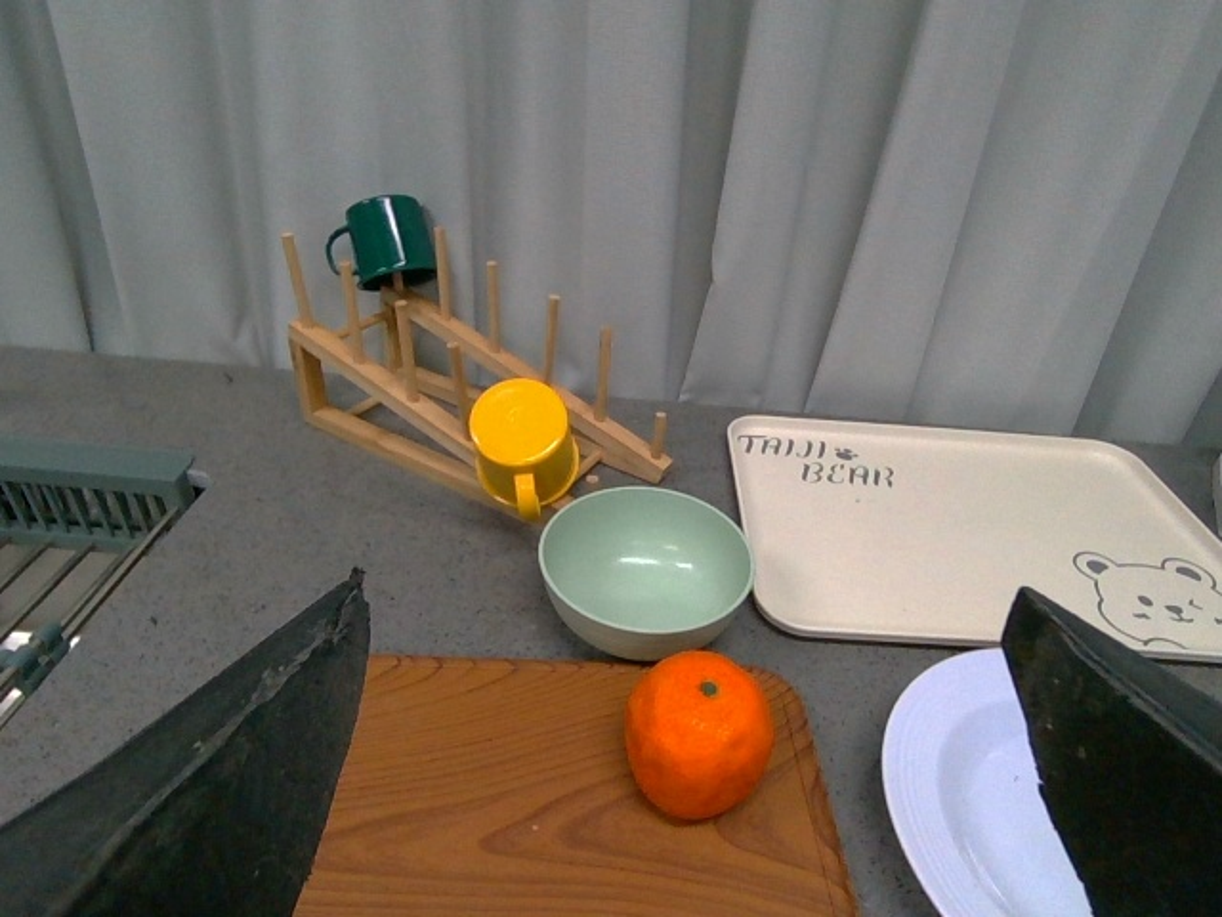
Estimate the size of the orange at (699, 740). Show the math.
Real span: about 7.8 cm
Opposite edges: (682, 652), (715, 814)
Span in pixels = sqrt((715 - 682)^2 + (814 - 652)^2) = 165 px
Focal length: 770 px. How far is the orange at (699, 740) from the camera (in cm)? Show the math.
Distance from the camera = focal length * real span / span in pixels = 770 * 7.8 / 165 = 36.4 cm
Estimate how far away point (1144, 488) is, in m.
0.688
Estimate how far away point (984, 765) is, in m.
0.419
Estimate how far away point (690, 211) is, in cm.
66.9
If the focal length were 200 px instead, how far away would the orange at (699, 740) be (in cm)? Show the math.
Distance from the camera = focal length * real span / span in pixels = 200 * 7.8 / 165 = 9.5 cm
